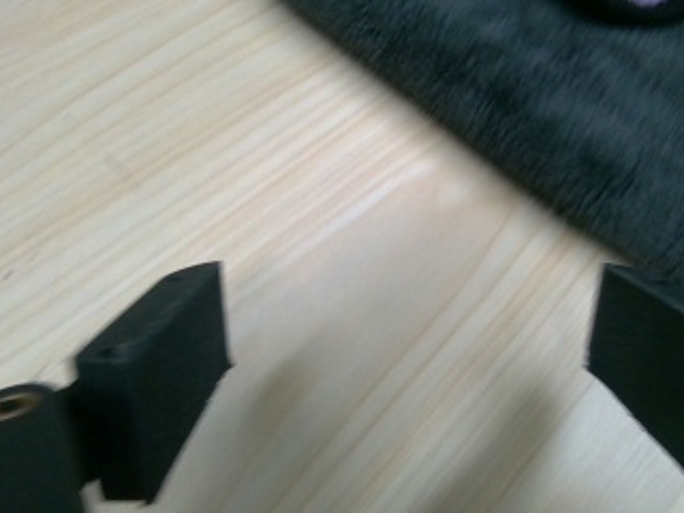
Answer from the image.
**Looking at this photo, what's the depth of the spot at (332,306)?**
~0.125 m

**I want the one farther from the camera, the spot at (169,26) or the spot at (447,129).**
The spot at (169,26)

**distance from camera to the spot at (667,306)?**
~0.073 m

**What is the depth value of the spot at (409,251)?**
~0.131 m

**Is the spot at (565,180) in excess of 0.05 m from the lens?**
Yes

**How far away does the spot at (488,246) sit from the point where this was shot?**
~0.130 m

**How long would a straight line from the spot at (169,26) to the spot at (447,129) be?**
~0.116 m

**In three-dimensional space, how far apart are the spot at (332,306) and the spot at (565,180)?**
~0.074 m

